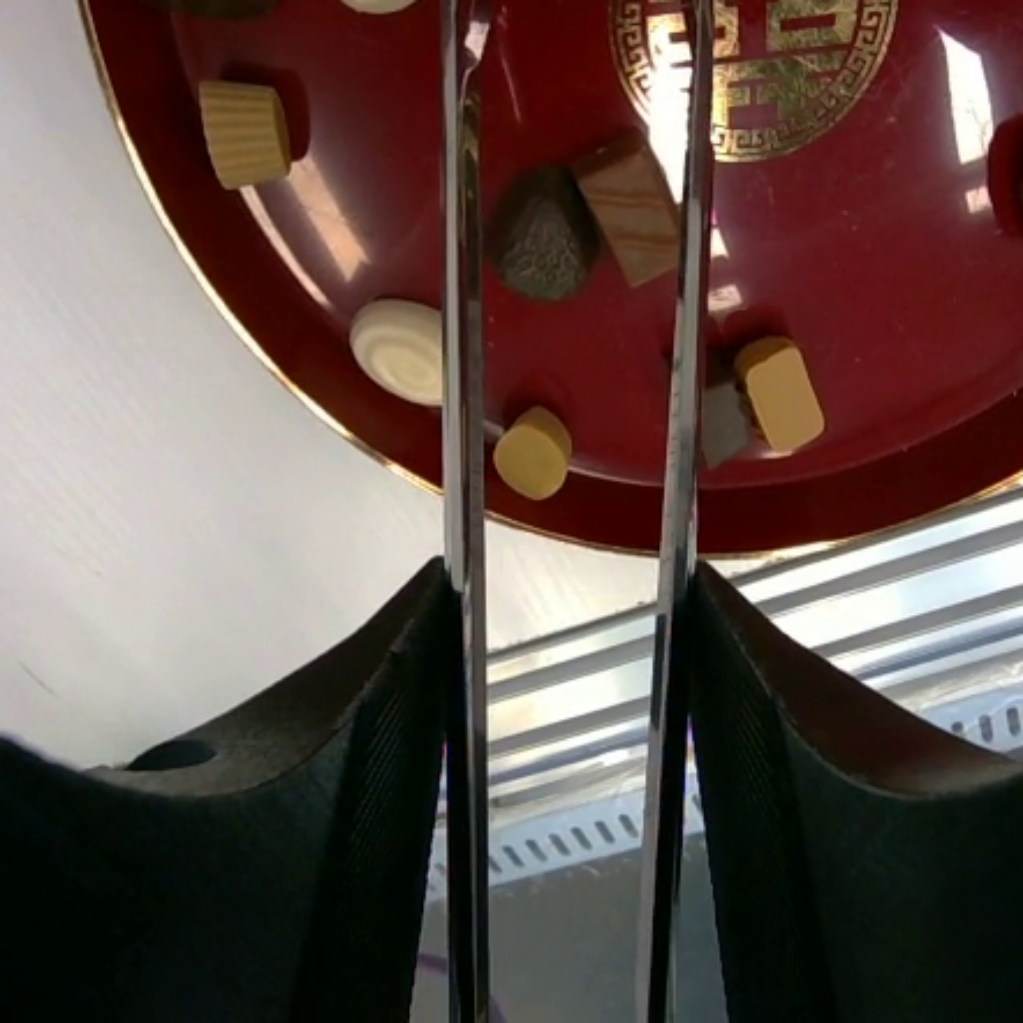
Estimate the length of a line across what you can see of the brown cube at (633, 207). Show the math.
Physical size ≈ 3.4 cm
Endpoints: (607, 149), (663, 273)
Size in pixels = √((663 − 607)² + (273 − 149)²) = 136 px
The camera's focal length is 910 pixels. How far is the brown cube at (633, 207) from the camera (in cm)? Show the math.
Distance from the camera = focal length × physical size ÷ size in pixels = 910 × 3.4 ÷ 136 = 22.8 cm
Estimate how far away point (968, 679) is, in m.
0.352
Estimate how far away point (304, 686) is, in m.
0.093
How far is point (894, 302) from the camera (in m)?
0.260
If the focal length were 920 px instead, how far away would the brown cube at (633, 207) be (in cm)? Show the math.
Distance from the camera = focal length × physical size ÷ size in pixels = 920 × 3.4 ÷ 136 = 23.0 cm
